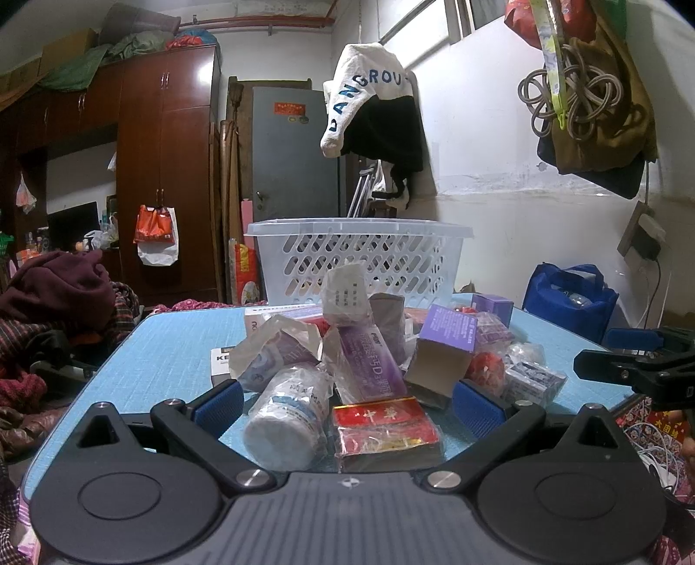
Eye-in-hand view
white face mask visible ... false
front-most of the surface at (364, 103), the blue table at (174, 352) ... the blue table at (174, 352)
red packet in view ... true
